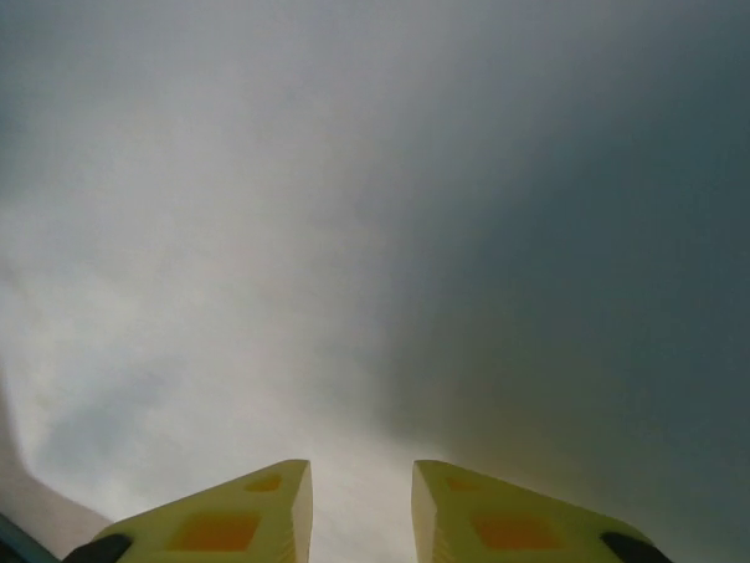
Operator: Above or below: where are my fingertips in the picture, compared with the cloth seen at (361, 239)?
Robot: below
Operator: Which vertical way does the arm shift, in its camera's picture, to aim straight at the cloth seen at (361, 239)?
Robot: up
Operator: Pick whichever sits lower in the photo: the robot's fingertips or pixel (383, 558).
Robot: pixel (383, 558)
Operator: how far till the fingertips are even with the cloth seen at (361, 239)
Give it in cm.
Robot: about 3.8 cm
